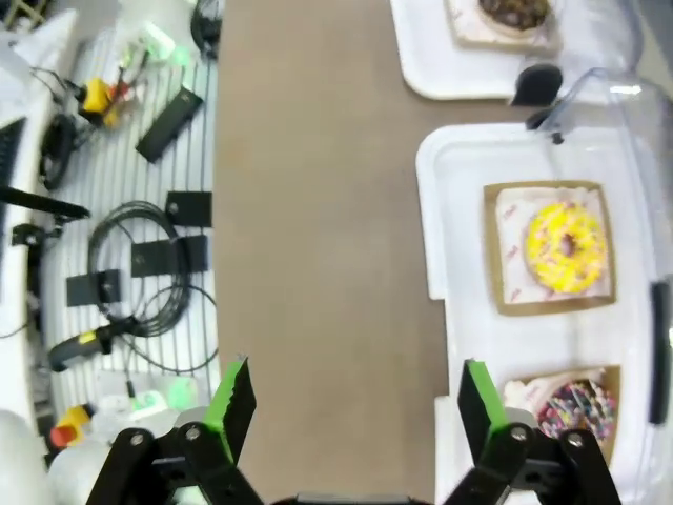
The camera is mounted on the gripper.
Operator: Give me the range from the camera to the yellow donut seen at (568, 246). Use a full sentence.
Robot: Looking through the camera, the yellow donut seen at (568, 246) is about 34.1 cm away.
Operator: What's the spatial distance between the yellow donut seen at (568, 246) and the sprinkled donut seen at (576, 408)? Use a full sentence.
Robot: Going straight from the yellow donut seen at (568, 246) to the sprinkled donut seen at (576, 408) covers 16.7 cm.
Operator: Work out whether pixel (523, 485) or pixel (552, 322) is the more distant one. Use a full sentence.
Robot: Of pixel (523, 485) and pixel (552, 322), the more distant from the viewpoint is pixel (552, 322).
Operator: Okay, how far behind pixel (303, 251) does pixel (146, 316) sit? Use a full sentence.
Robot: The additional distance from the camera to pixel (146, 316), beyond pixel (303, 251), is 17.6 cm.
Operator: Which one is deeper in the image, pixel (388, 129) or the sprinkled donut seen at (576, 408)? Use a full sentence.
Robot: Of the sprinkled donut seen at (576, 408) and pixel (388, 129), the more distant from the viewpoint is pixel (388, 129).
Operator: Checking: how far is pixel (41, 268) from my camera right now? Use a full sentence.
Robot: The camera's distance to pixel (41, 268) comes out to 62.8 cm.
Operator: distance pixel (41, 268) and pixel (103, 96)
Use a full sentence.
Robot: The 3D distance between pixel (41, 268) and pixel (103, 96) comes to 38.0 cm.
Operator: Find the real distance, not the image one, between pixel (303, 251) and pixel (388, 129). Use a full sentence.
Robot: The straight-line distance between pixel (303, 251) and pixel (388, 129) is 16.9 cm.
